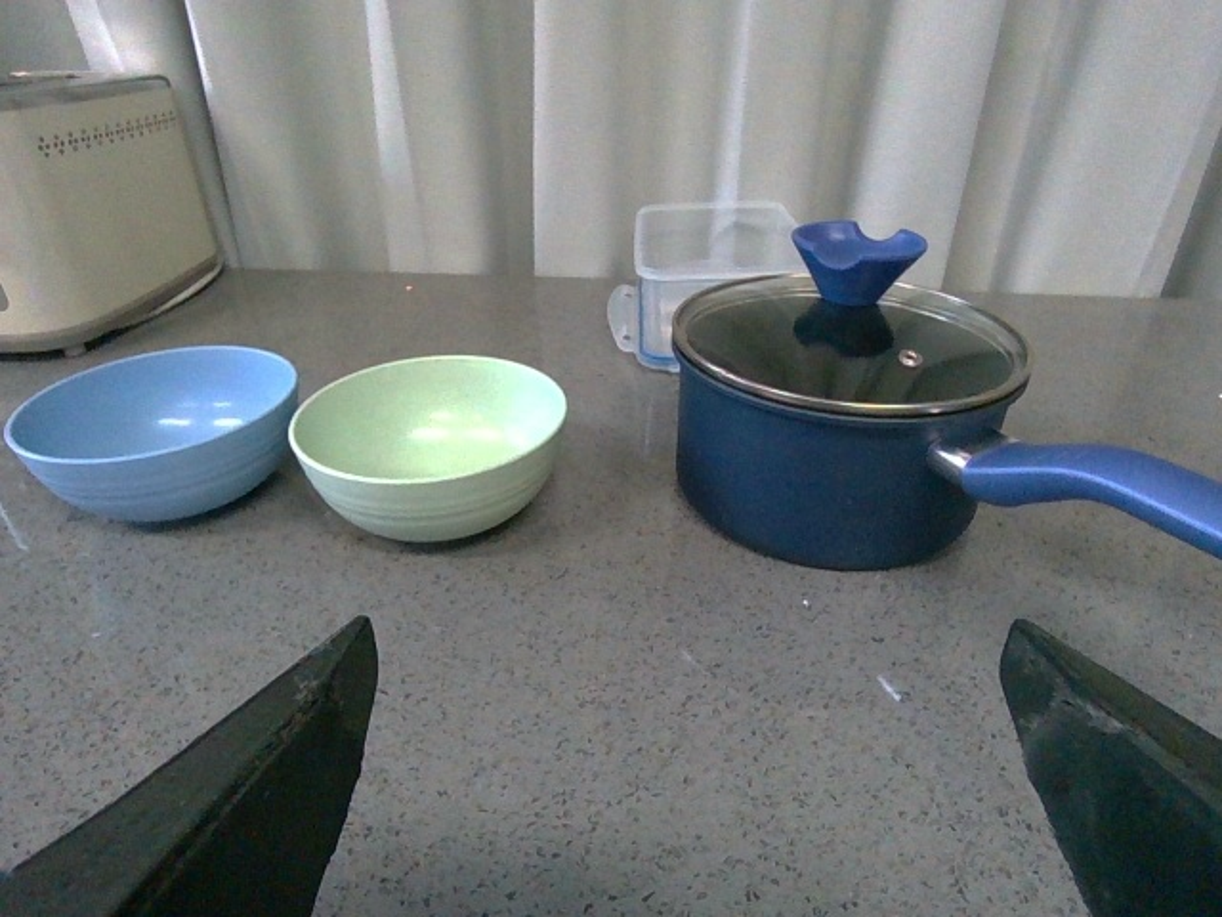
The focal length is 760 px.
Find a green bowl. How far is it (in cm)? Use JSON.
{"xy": [426, 447], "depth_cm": 42.5}
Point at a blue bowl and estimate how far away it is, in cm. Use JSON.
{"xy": [149, 430], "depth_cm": 43.1}
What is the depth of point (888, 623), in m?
0.324
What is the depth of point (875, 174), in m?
0.675
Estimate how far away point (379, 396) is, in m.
0.415
